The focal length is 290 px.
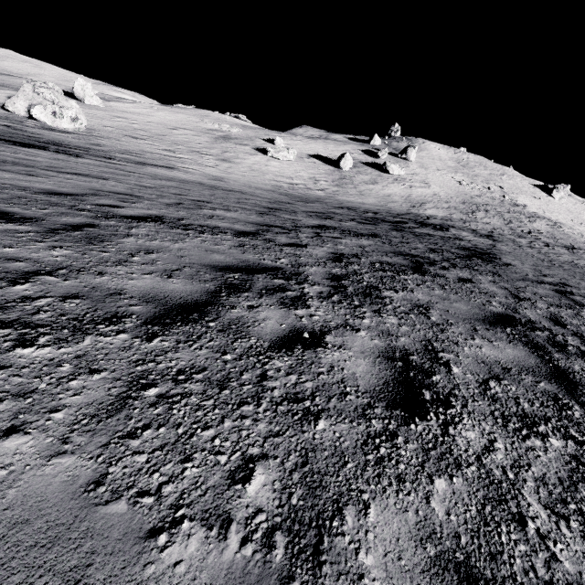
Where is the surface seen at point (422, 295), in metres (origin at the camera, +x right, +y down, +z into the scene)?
(2.26, 0.06, 5.07)

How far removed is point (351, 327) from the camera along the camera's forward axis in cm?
331

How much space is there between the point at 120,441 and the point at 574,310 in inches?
342

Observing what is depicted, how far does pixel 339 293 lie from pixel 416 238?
10029mm

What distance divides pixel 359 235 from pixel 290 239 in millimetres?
3887

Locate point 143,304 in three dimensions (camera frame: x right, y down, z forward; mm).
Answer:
(-1417, 117, 2773)

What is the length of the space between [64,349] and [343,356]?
7.09ft

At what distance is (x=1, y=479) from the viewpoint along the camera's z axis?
122cm

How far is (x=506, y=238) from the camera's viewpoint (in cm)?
2245

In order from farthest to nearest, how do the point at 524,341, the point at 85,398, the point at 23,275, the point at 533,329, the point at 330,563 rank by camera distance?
the point at 533,329
the point at 524,341
the point at 23,275
the point at 85,398
the point at 330,563

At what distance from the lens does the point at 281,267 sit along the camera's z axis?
4879 mm

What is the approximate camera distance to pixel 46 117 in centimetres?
2139

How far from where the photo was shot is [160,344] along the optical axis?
2.29 metres

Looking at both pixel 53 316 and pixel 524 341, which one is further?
pixel 524 341

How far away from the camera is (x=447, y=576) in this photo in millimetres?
1253

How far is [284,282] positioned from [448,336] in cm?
224

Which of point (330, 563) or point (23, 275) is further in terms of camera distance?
point (23, 275)

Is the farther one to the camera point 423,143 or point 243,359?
point 423,143

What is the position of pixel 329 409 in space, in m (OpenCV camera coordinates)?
(0.26, 0.81, 2.04)

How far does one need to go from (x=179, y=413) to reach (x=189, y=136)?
38.8m

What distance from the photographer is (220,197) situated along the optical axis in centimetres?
1173

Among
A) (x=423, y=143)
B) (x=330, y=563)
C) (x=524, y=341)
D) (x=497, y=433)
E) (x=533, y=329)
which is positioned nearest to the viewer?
(x=330, y=563)

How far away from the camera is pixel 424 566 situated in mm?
1270
